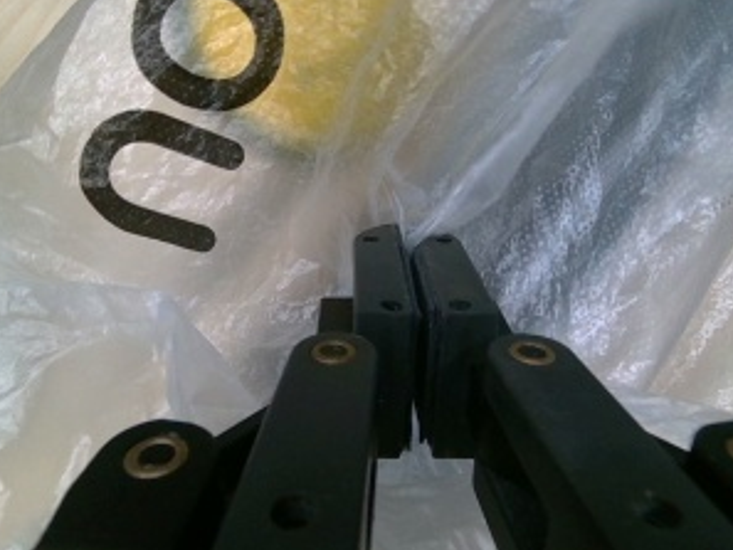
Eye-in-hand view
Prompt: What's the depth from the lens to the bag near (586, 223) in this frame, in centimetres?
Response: 14.9 cm

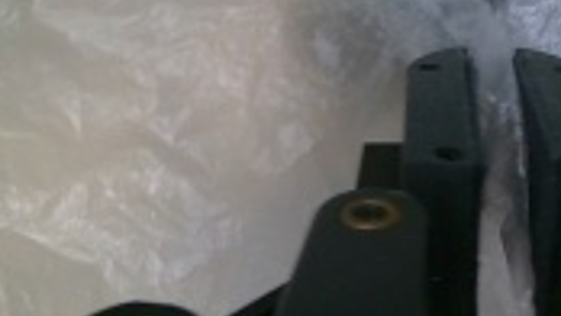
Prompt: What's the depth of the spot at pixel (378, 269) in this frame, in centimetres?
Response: 6.6 cm

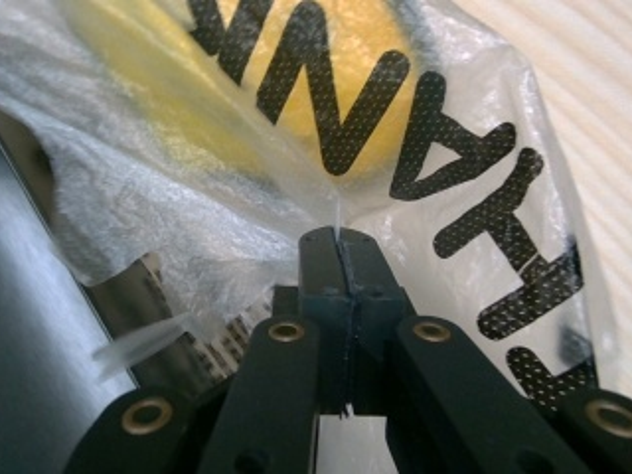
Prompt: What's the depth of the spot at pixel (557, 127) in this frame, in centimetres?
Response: 16.4 cm

